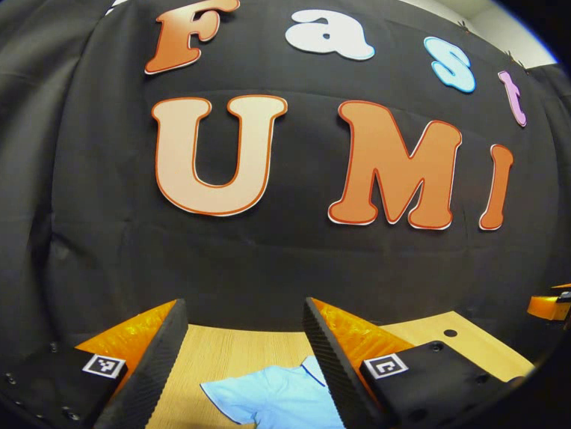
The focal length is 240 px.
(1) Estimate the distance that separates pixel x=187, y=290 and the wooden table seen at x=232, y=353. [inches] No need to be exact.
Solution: roughly 9 in
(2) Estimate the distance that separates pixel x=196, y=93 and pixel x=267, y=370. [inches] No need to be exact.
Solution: roughly 30 in
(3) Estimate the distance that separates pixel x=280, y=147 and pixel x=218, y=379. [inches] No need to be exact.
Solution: roughly 24 in
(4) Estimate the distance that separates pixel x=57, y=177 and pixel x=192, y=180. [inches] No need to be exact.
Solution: roughly 14 in
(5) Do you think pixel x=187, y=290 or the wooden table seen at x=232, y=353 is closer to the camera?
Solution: the wooden table seen at x=232, y=353
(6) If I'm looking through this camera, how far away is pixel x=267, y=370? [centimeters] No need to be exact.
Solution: roughly 44 cm
